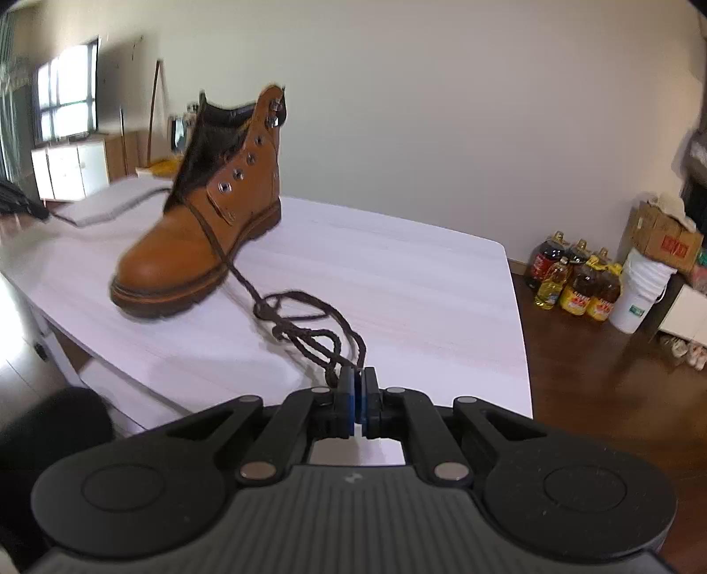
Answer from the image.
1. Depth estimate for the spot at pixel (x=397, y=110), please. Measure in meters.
1.434
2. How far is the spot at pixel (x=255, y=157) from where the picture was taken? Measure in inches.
11.5
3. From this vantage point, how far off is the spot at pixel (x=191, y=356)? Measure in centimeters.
21.6
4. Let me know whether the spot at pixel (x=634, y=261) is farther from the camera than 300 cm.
nope
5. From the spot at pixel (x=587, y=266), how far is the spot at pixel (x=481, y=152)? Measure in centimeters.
78.9
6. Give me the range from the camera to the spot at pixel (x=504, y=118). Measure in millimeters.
1317
